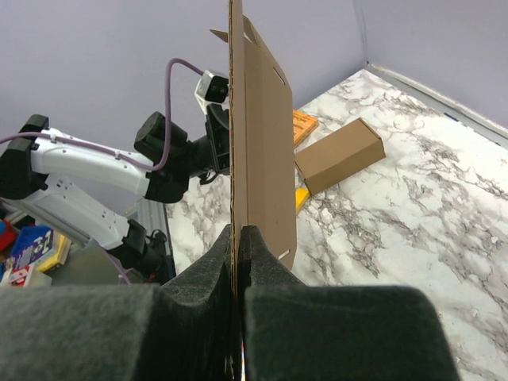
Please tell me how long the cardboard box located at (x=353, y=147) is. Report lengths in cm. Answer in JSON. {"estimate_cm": 18.0}
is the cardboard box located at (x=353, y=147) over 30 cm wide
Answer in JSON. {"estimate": false}
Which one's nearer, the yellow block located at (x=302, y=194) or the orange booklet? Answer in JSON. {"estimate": "yellow block"}
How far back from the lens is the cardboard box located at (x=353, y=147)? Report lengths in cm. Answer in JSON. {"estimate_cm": 66.0}
